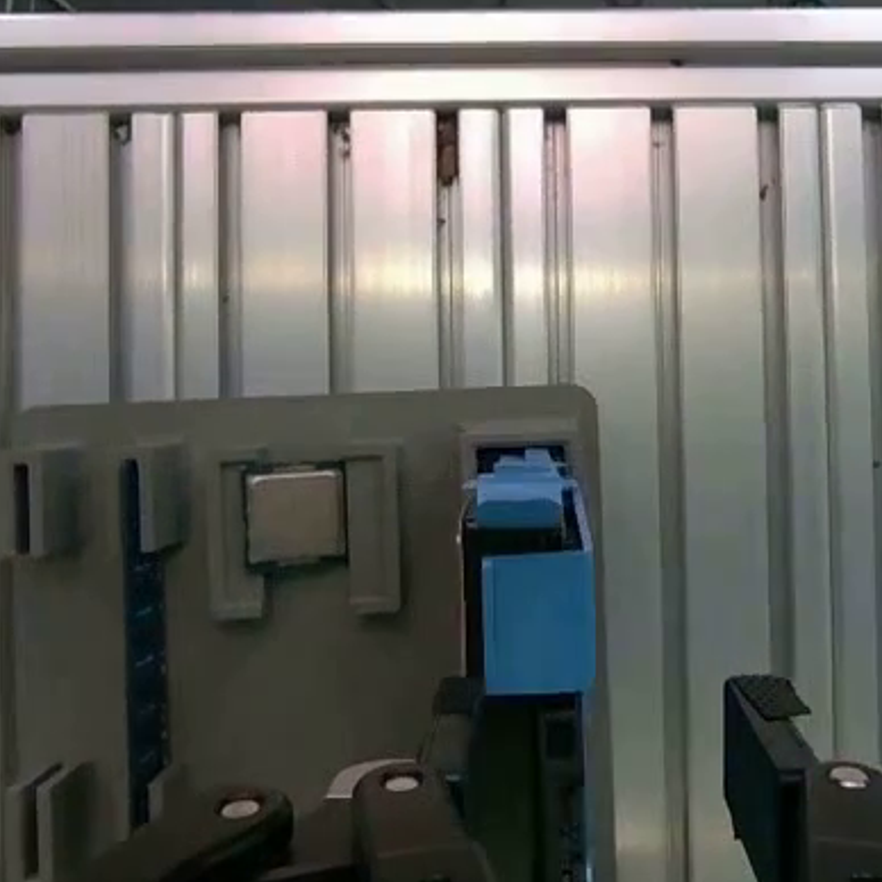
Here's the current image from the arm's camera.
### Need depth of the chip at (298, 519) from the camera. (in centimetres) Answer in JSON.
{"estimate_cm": 30.9}

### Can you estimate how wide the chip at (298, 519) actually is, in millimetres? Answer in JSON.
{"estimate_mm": 33}

